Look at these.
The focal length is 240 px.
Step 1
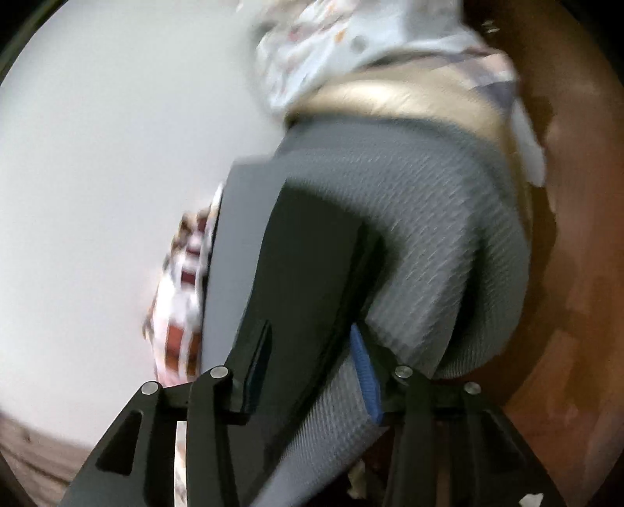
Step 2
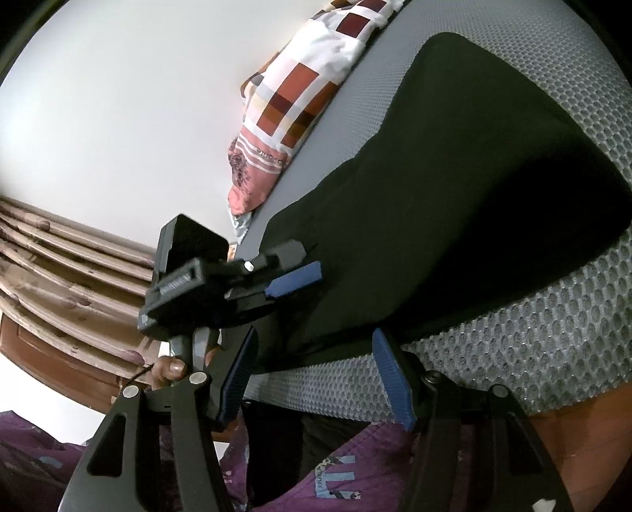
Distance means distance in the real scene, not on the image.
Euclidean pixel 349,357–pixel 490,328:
9.8 cm
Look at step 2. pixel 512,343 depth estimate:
6.5 cm
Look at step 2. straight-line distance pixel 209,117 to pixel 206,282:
65.5 cm
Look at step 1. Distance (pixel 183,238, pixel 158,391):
62.1 cm
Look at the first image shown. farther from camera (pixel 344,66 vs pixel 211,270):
Pixel 211,270
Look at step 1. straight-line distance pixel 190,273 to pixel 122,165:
37.4 cm
